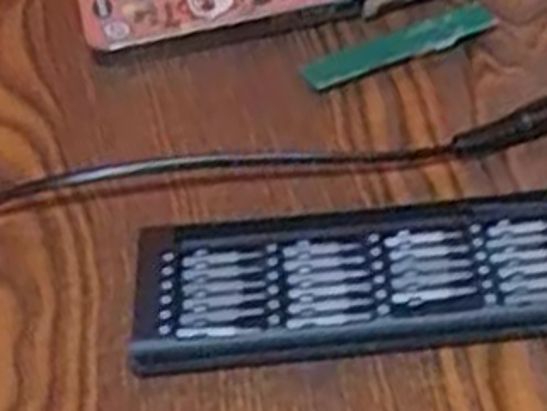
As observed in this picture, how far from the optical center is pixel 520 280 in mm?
374

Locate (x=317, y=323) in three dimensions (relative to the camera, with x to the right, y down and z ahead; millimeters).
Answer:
(14, 38, 379)

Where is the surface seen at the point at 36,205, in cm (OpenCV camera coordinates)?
(-9.0, 0.0, 45.9)

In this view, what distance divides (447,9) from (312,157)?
0.11 m

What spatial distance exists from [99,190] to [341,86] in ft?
0.35

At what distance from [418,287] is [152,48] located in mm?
204

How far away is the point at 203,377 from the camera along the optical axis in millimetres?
379

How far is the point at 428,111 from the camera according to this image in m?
0.47

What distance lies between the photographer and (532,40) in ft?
1.61

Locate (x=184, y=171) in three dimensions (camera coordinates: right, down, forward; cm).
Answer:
(-3.3, -1.3, 45.5)

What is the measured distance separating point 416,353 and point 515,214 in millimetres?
63

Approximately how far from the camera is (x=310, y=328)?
37.9cm

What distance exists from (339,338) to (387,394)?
0.99 inches

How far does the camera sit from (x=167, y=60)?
0.54 meters

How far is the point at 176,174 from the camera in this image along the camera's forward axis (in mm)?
454

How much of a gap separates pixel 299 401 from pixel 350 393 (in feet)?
0.05

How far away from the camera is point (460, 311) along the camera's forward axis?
37.4 cm

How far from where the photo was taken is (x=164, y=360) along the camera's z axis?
38.3cm
